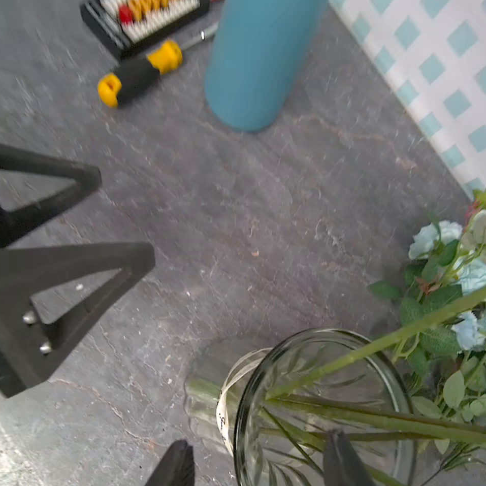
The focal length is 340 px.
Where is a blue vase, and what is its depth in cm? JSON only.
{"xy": [272, 9], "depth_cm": 28.7}
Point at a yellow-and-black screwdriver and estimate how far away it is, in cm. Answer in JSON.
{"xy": [136, 72], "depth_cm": 37.2}
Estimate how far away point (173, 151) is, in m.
0.398
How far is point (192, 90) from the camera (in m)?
0.421
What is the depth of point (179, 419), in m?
0.345
